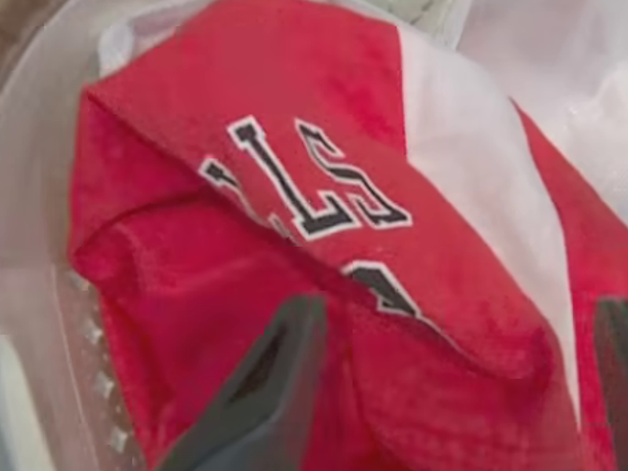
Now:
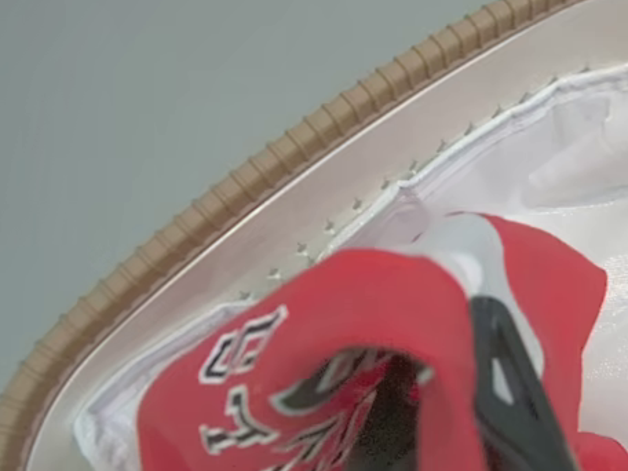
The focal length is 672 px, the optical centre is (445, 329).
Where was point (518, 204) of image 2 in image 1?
out of view
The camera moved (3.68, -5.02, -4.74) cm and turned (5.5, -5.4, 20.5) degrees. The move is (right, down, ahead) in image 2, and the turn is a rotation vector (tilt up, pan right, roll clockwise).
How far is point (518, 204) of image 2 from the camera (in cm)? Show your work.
Same point in image 1: out of view, so can't triangulate
Estimated depth: about 30.1 cm
